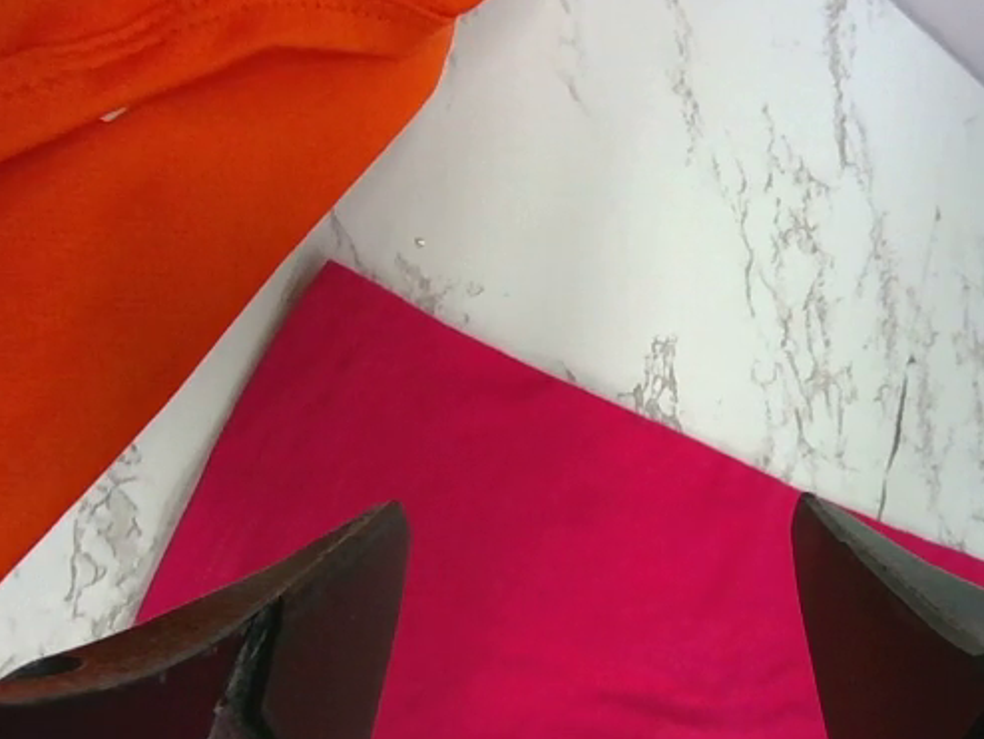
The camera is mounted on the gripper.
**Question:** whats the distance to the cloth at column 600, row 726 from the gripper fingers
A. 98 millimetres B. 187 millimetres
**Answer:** B.

